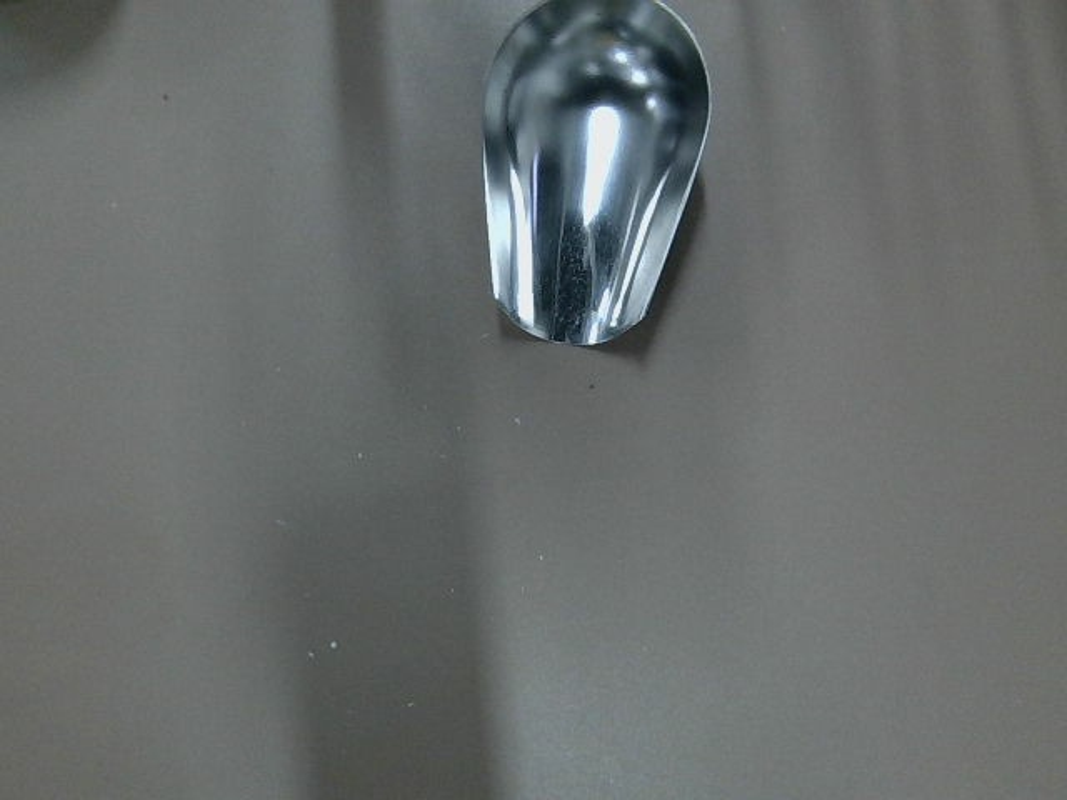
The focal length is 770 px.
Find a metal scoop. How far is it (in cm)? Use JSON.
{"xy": [597, 99], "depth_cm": 33.8}
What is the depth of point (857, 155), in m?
0.361
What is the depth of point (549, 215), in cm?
34.5
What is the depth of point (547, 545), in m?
0.352
